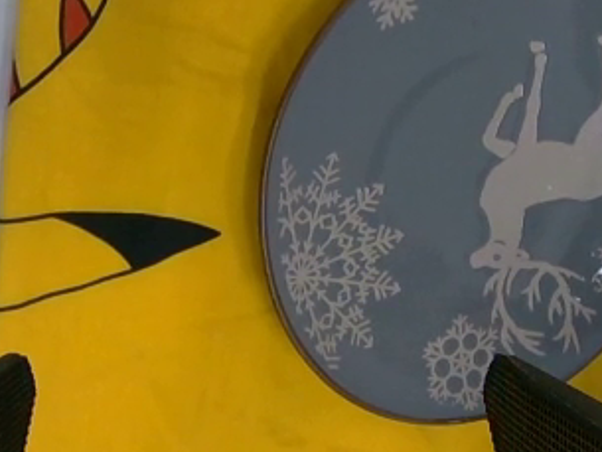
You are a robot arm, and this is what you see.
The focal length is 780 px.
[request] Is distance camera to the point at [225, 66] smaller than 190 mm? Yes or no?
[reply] no
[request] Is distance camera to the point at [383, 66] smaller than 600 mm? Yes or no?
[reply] yes
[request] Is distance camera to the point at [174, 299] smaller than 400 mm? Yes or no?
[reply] yes
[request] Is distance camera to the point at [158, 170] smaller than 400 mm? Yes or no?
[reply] yes
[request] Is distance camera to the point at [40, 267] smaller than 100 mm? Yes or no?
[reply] no
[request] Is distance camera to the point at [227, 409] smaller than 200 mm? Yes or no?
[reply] no
